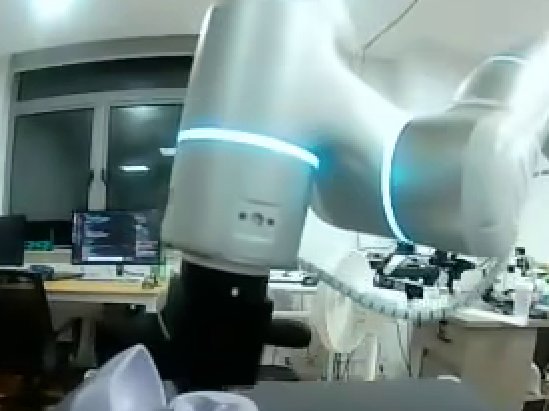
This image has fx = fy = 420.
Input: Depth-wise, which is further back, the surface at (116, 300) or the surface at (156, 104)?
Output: the surface at (156, 104)
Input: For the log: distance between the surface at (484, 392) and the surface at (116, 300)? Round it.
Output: approximately 1.8 m
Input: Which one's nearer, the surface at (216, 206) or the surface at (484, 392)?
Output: the surface at (216, 206)
